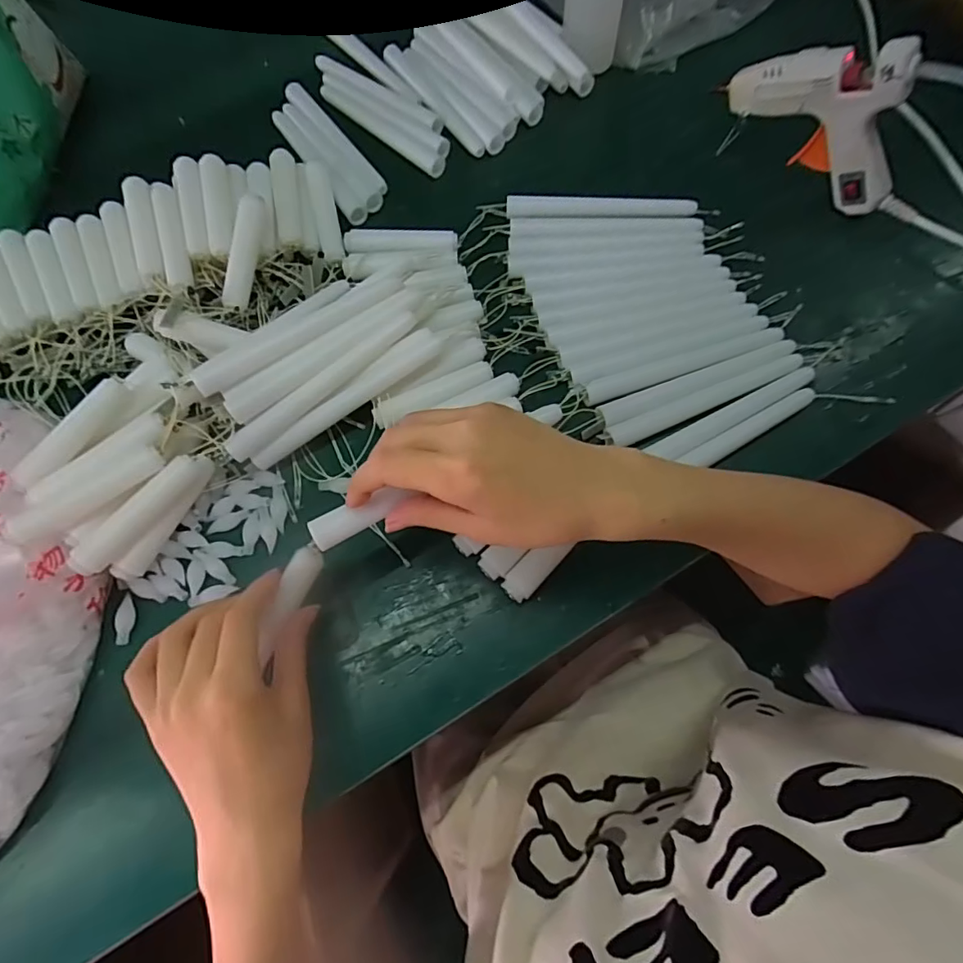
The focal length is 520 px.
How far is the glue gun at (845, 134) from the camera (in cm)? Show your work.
Edge pixels: (726, 90), (911, 90)
True size ≈ 13.4 cm
Size in pixels = 911 - 726 = 185 px
Depth = focal length · true size / size in pixels = 520 · 13.4 / 185 = 37.7 cm
